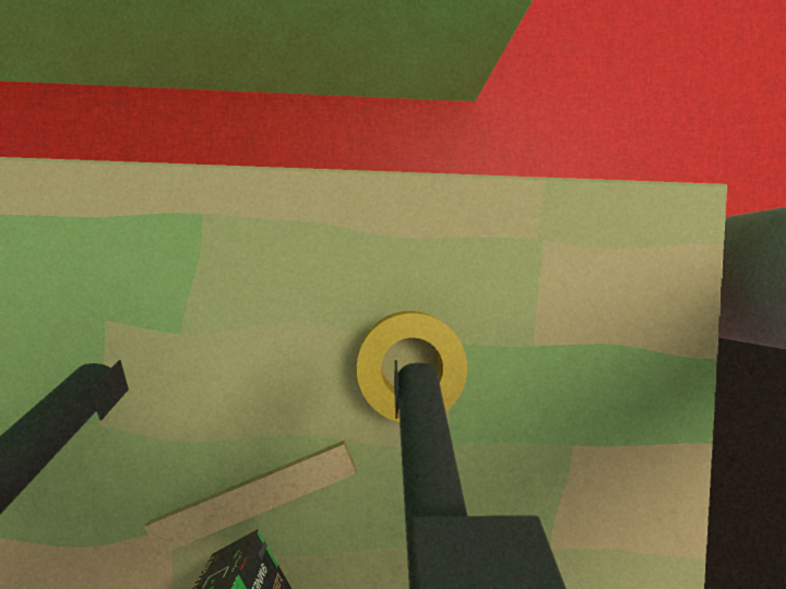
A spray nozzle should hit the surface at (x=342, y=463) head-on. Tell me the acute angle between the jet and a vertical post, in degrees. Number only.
0
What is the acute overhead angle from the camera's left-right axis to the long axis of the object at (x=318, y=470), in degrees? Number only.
22
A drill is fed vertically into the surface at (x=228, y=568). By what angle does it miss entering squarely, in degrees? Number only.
90
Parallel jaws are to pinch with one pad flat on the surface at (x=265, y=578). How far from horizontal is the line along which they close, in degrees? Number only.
0
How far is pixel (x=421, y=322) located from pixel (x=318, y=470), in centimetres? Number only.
9.9
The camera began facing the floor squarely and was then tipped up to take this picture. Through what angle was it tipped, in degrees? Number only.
3
